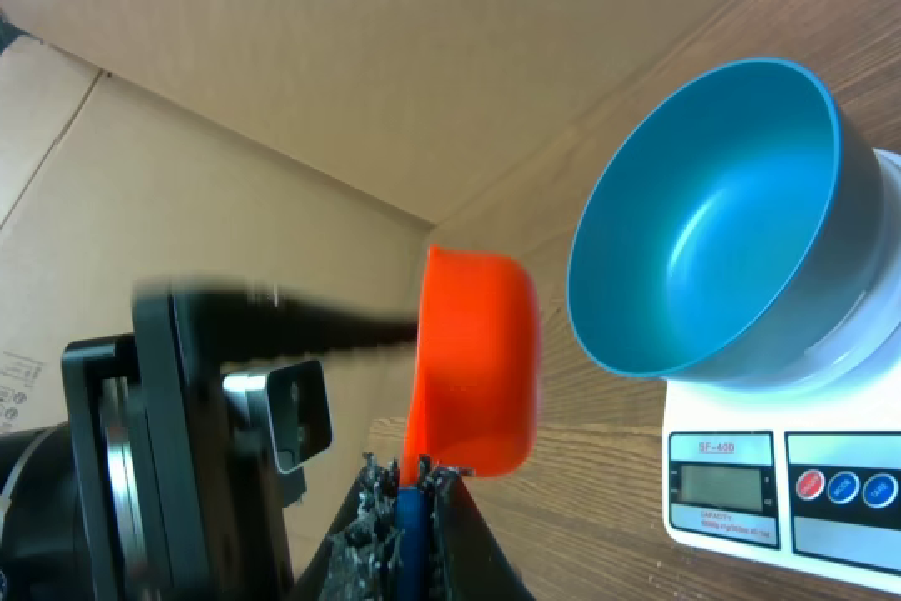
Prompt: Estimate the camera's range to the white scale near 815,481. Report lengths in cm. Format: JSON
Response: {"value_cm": 25.0}

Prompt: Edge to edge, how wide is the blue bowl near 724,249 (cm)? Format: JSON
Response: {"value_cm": 15.8}

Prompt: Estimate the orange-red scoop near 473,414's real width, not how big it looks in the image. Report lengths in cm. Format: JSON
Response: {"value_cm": 2.8}

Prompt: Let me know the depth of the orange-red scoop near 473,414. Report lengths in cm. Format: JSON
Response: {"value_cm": 12.2}

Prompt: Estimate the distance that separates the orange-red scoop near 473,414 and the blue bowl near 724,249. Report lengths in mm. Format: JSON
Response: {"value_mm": 263}

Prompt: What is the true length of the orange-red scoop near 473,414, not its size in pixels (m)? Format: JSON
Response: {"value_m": 0.051}

